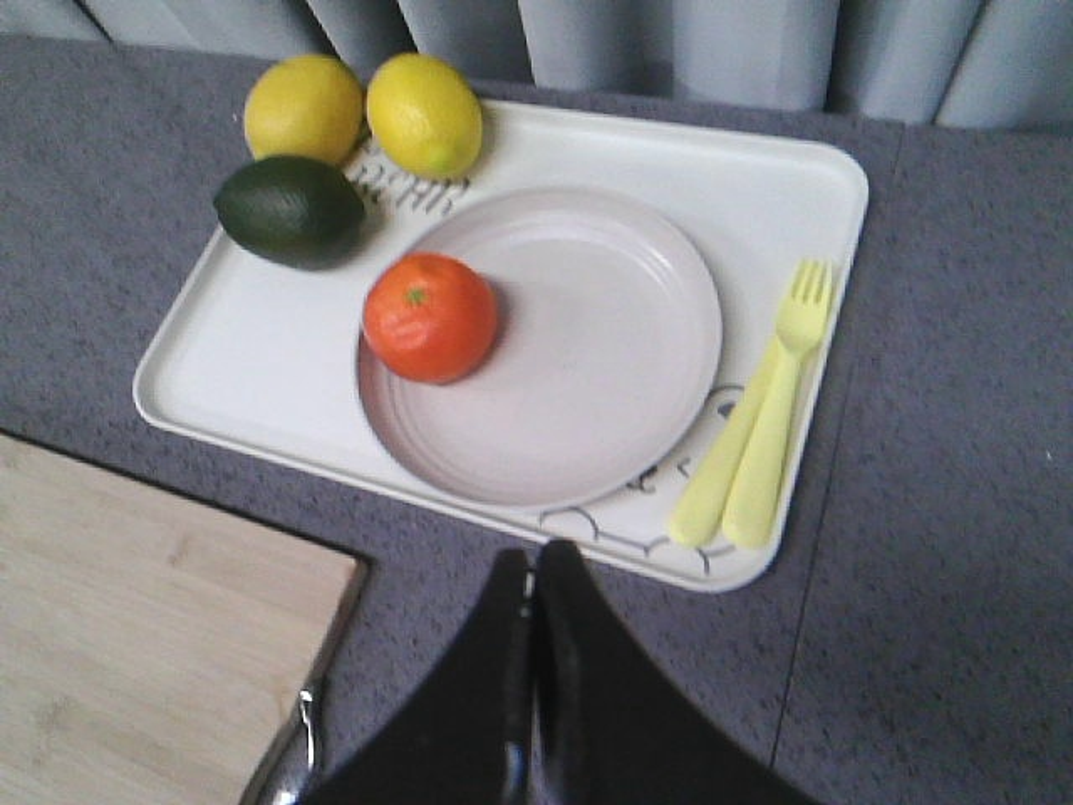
Jaw opening for the dark green fruit located at <292, 210>?
~8.1 cm
camera to the dark green fruit located at <292, 210> distance pls
~46.4 cm
